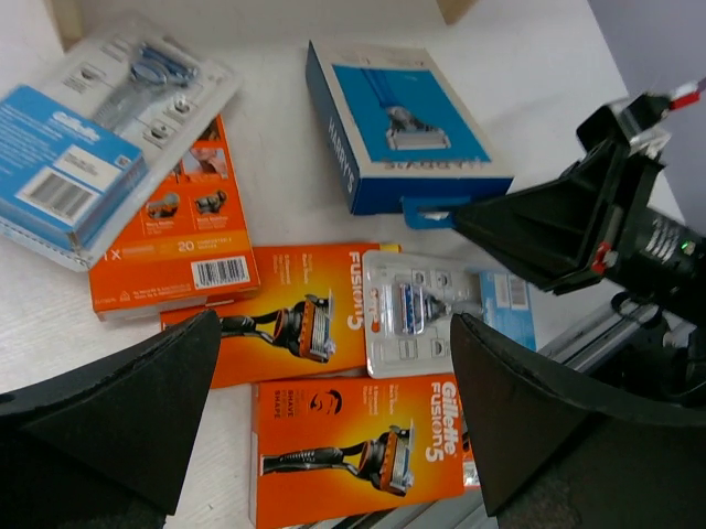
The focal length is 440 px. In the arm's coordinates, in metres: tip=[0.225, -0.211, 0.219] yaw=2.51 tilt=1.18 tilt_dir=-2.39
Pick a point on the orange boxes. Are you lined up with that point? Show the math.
Orange boxes: pixel (298, 319)
Spot straight below the gripper: (238, 350)
Gap right in the picture ≈ 0.043 m
Gap up in the picture ≈ 0.025 m
Picture right, in the arm's axes = (cos(yaw), sin(yaw)) = (cos(2.51), sin(2.51)) = (-0.807, 0.590)
Picture up, in the arm's axes = (-sin(yaw), cos(yaw)) = (-0.590, -0.807)
Move = gap right × picture right + gap up × picture up = 0.043 × (-0.807, 0.590) + 0.025 × (-0.590, -0.807) = (-0.049, 0.005) m
New position = tip + move = (0.225, -0.211) + (-0.049, 0.005) = (0.176, -0.206) m
Length of the move = √((-0.049)² + 0.005²) = 0.049 m
Lined up (within 0.02 m)? 0.049 ≥ 0.02, so no
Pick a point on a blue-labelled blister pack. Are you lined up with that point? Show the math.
Blue-labelled blister pack: pixel (95, 142)
Spot straight below the gripper: (238, 350)
Gap right in the picture ≈ -0.104 m
Gap up in the picture ≈ 0.116 m
Picture right, in the arm's axes = (cos(yaw), sin(yaw)) = (cos(2.51), sin(2.51)) = (-0.807, 0.590)
Picture up, in the arm's axes = (-sin(yaw), cos(yaw)) = (-0.590, -0.807)
Move = gap right × picture right + gap up × picture up = -0.104 × (-0.807, 0.590) + 0.116 × (-0.590, -0.807) = (0.015, -0.155) m
New position = tip + move = (0.225, -0.211) + (0.015, -0.155) = (0.240, -0.366) m
Length of the move = √(0.015² + (-0.155)²) = 0.156 m
Lined up (within 0.02 m)? 0.156 ≥ 0.02, so no
